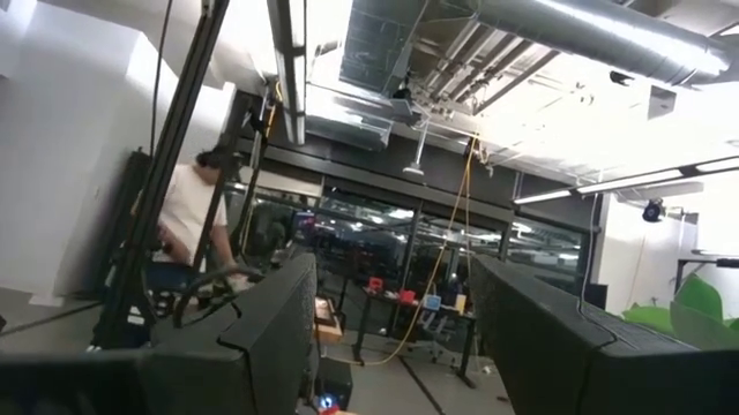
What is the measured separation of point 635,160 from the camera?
13.423ft

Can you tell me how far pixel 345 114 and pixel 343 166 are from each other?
833 mm

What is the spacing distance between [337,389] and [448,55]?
2.704 meters

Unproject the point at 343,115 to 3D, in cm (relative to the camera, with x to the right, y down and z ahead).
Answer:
(-27.5, -103.4, 438.7)

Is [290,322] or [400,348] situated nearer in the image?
[290,322]

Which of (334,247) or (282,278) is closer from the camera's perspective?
(282,278)

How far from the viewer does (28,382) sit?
0.035 metres

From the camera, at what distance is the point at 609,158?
4.201 meters

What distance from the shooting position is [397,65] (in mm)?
2991

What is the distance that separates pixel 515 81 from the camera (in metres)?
3.307

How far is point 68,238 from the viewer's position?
3.342 meters

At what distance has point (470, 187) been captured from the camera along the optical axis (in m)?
5.087

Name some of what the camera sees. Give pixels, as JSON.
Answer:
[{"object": "white shirt", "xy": [186, 213]}]

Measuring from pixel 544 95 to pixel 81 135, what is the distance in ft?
14.159

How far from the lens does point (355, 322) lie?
15.259 ft

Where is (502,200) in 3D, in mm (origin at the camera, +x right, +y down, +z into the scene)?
(1846, -59, 5102)

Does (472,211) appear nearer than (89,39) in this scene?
No

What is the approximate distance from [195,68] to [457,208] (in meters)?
4.531
